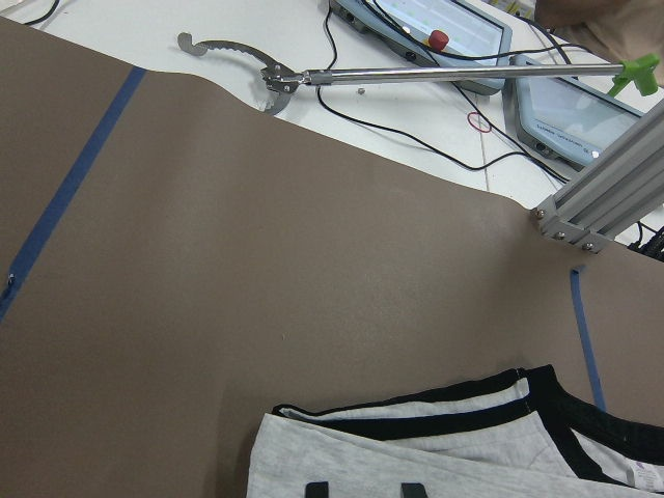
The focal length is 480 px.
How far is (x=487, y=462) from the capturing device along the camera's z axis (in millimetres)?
301

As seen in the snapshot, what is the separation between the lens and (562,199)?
0.431 metres

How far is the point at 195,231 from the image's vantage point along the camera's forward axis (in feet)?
1.037

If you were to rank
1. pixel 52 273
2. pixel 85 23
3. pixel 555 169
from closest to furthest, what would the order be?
pixel 52 273 → pixel 85 23 → pixel 555 169

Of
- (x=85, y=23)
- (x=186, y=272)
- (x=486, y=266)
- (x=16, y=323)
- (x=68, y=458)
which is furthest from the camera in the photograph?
(x=85, y=23)

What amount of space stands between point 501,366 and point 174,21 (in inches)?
21.48

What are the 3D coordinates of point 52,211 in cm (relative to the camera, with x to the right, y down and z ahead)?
(-16.7, -2.4, 28.8)

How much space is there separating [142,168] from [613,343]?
396 mm

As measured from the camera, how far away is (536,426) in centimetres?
32.7

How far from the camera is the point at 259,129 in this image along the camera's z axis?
390mm

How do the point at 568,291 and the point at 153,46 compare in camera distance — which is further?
the point at 153,46

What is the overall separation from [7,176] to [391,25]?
23.17 inches

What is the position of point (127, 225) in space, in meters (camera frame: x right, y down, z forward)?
(-0.128, -0.016, 0.300)

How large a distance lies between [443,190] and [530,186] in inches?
12.16

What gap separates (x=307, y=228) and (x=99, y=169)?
0.144 metres

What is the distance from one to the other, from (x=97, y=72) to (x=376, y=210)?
0.774ft

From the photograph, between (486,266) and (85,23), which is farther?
(85,23)

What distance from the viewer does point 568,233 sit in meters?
0.437

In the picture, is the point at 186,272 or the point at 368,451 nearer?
the point at 368,451

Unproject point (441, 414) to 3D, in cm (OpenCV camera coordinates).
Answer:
(6.9, 10.3, 30.7)

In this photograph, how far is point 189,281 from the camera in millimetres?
295

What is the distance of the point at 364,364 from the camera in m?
0.309

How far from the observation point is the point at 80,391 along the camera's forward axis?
24.1cm
